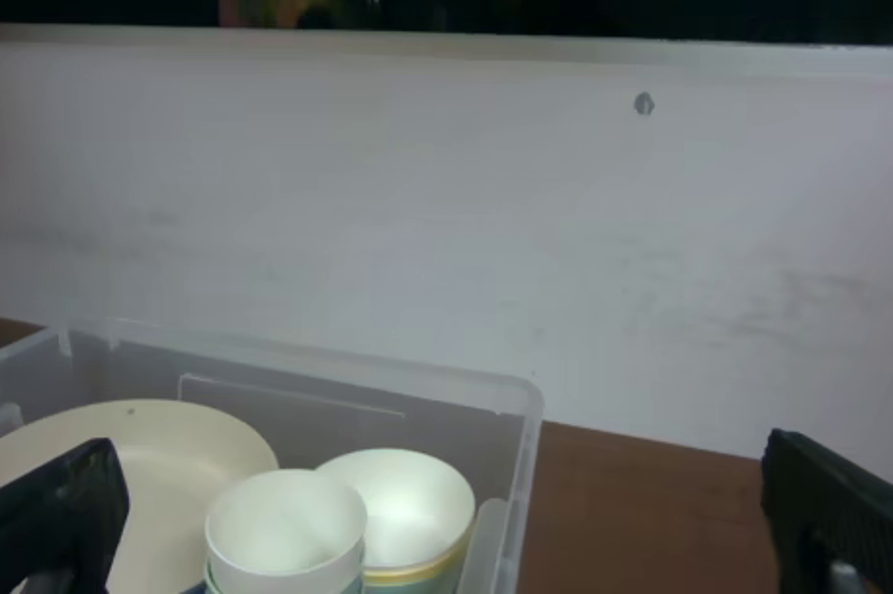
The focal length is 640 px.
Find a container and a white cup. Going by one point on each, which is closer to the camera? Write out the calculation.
Container: at (331, 405), depth ≈ 49.5 cm
White cup: at (288, 518), depth ≈ 32.2 cm
Compare the depths: 32.2 < 49.5
Closer to the camera: white cup
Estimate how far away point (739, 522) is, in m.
0.53
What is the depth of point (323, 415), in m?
0.50
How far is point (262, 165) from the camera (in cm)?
71.5
